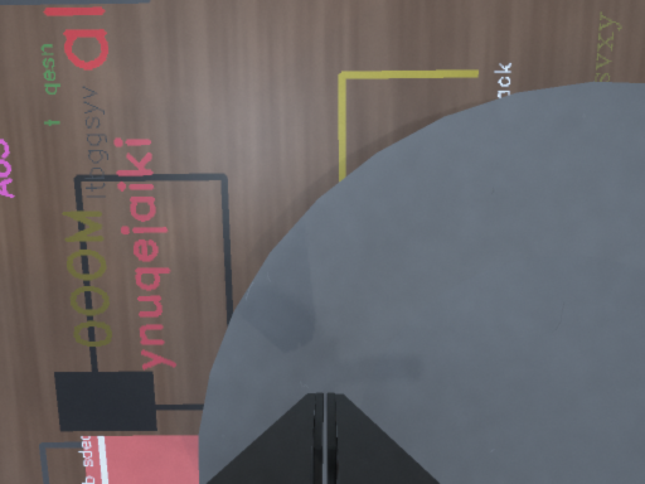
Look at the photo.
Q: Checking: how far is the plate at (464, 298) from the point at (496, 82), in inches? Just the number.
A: 2.9
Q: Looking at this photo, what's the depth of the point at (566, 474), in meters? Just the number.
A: 0.141
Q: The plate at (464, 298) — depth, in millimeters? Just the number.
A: 132
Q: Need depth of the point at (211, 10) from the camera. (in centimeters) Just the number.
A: 12.4
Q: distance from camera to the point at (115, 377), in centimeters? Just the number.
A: 14.1
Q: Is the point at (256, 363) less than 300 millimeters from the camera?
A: Yes.
